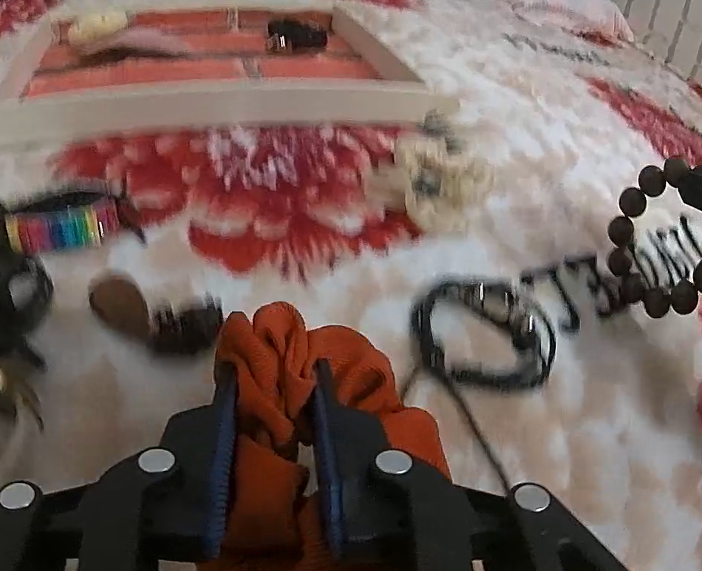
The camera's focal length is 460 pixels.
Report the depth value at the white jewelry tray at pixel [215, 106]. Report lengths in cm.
27.7 centimetres
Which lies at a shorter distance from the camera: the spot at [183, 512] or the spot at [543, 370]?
The spot at [183, 512]
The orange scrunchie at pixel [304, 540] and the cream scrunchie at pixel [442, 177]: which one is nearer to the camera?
The orange scrunchie
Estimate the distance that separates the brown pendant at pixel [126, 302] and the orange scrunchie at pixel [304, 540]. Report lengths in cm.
14.3 centimetres
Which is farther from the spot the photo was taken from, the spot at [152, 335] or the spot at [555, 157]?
The spot at [555, 157]
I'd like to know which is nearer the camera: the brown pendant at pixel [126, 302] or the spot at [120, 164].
The brown pendant at pixel [126, 302]
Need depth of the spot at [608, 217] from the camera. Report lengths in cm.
31.2 centimetres
